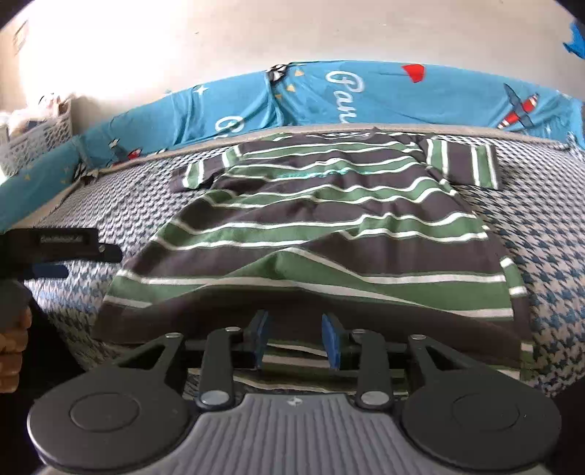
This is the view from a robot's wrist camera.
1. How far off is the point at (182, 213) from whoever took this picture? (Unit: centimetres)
approximately 30.8cm
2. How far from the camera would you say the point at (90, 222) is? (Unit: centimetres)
approximately 41.8cm
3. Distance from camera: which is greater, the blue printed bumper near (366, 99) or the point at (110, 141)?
the point at (110, 141)
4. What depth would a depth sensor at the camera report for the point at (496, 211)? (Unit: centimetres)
approximately 25.6cm
